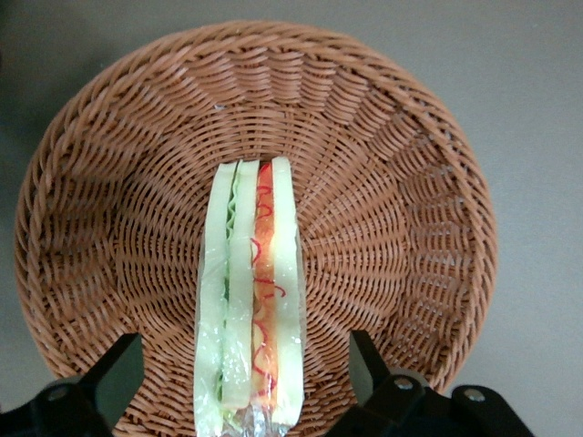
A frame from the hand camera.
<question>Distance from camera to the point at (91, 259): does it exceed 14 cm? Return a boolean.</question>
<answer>True</answer>
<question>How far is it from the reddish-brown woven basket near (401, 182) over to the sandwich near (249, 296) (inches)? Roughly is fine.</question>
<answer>About 5 in</answer>
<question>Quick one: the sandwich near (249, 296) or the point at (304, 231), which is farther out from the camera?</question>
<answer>The point at (304, 231)</answer>
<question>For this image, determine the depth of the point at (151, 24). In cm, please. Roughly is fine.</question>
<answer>About 23 cm</answer>
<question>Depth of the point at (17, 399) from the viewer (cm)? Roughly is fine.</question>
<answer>About 29 cm</answer>
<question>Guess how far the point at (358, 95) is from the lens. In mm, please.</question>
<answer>About 209 mm</answer>
